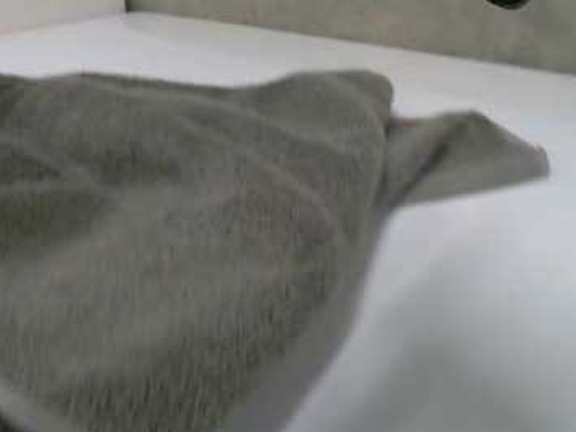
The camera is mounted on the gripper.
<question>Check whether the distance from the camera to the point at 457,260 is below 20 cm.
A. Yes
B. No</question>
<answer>B</answer>
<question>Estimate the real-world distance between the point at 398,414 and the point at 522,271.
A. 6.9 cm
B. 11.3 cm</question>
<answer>B</answer>
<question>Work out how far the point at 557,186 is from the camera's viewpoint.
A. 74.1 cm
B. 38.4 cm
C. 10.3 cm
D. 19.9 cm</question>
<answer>B</answer>
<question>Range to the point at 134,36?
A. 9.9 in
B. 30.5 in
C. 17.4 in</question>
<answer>B</answer>
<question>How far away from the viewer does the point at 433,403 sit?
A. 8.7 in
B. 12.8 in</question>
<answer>A</answer>
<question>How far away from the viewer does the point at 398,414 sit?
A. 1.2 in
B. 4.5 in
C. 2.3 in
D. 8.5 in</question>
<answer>D</answer>
